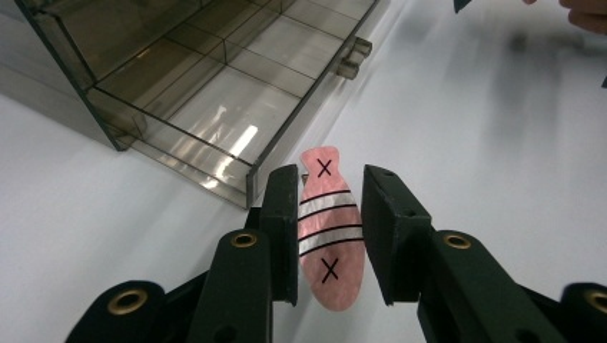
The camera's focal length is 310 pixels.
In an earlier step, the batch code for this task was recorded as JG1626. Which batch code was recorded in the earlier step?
The recorded batch code was JG1626.
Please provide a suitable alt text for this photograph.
A dark gripper holds a pink fish-shaped item with striped bands beside a transparent compartmented container on a white surface.
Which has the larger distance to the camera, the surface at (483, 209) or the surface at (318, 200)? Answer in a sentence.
The surface at (483, 209) is the farther one.
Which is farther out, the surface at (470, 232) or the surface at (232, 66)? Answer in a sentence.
The surface at (232, 66) is the more distant one.
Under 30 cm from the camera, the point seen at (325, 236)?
Yep
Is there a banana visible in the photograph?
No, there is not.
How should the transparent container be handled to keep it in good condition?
It should be moved gently and kept from being knocked or scratched.
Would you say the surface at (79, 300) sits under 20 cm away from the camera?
Yep
